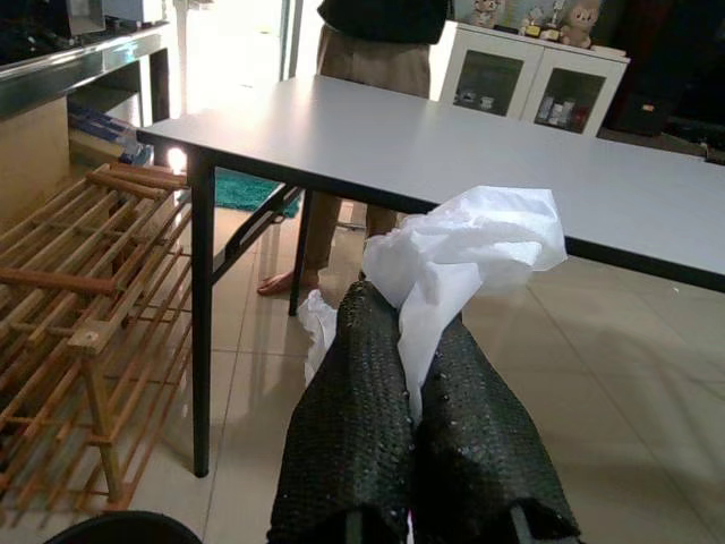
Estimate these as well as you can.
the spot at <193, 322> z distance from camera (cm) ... 73.2
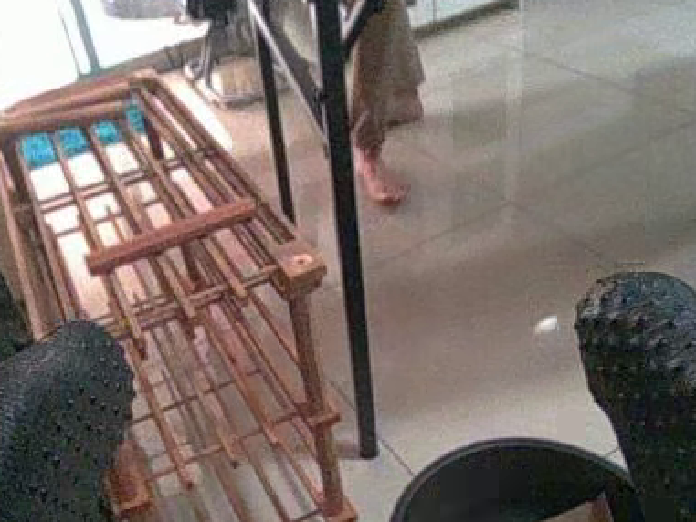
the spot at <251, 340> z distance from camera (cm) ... 90.6
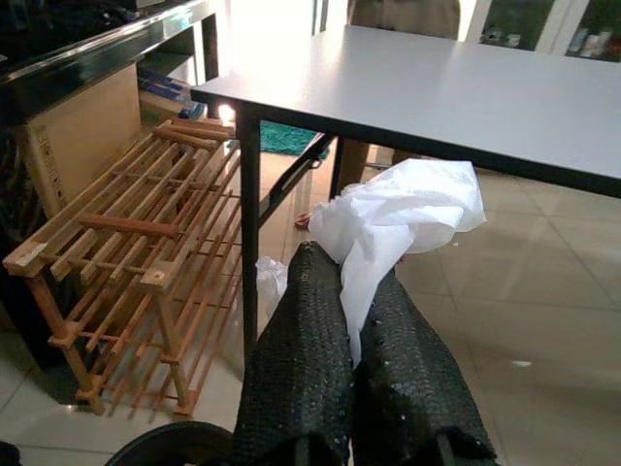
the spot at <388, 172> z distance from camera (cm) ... 8.9
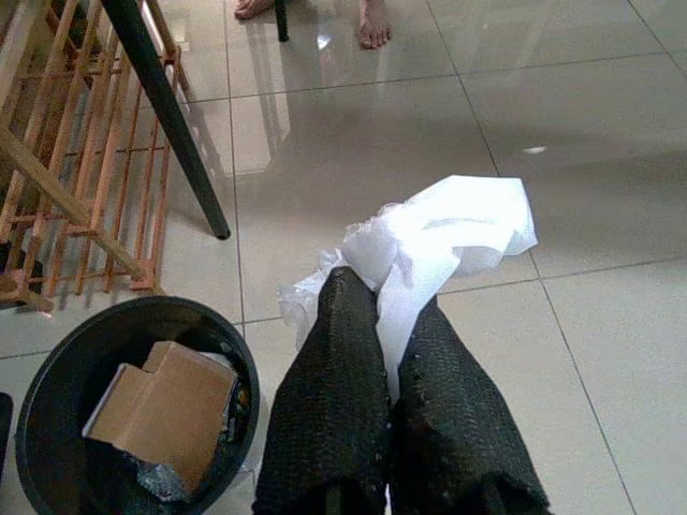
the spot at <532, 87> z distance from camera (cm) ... 91.8
